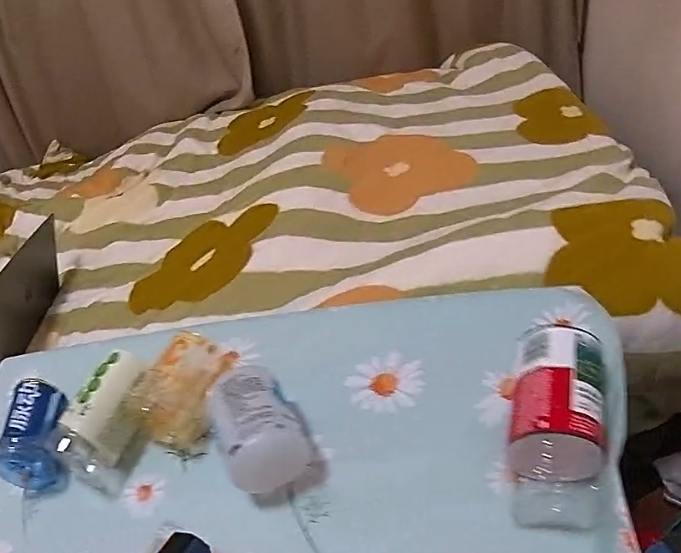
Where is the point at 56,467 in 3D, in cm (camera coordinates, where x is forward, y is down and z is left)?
(39.8, 15.5, 27.0)

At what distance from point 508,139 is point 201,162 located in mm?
743

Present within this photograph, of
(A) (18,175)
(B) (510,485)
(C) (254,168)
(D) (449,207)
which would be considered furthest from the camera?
(A) (18,175)

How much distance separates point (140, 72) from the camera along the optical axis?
1.470 metres

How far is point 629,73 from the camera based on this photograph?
1080 millimetres

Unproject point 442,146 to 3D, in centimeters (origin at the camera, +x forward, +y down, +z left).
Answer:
(103.9, -27.7, -20.2)

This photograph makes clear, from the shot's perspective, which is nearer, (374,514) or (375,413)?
(374,514)

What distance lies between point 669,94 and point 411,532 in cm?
107.3

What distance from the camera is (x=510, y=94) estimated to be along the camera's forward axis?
45.59 inches

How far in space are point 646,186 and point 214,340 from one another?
0.711 meters

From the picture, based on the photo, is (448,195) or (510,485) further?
(448,195)

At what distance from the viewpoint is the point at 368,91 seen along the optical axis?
52.56 inches

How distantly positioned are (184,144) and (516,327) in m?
1.189

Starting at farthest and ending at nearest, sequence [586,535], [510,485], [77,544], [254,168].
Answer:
[254,168]
[77,544]
[510,485]
[586,535]

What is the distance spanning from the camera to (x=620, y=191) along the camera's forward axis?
0.726m

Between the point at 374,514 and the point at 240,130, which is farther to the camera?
the point at 240,130

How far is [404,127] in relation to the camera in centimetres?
113.2

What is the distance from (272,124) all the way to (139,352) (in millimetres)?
917

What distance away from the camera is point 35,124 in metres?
1.608

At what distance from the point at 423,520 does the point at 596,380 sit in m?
0.148

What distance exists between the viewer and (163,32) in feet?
4.506

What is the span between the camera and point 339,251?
0.820 m

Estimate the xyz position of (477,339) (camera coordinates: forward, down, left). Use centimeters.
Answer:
(41.3, 5.1, -11.3)
